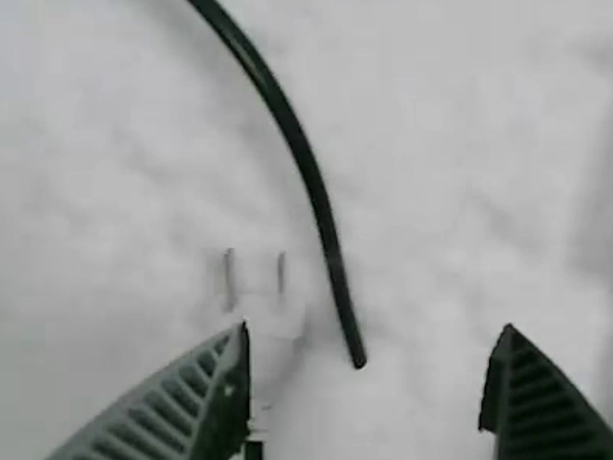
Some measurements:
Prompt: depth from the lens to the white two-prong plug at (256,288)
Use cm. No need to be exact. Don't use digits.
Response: Seventeen centimetres

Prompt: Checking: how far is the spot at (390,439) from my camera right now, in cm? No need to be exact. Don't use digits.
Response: Nineteen centimetres

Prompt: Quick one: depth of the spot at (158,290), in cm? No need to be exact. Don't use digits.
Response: Seventeen centimetres

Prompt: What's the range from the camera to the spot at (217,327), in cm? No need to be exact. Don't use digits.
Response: Eighteen centimetres

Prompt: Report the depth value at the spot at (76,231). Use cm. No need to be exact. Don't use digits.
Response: Seventeen centimetres

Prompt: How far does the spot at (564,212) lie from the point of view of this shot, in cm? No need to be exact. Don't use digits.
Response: Sixteen centimetres

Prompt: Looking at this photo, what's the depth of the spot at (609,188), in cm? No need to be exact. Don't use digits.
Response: Sixteen centimetres

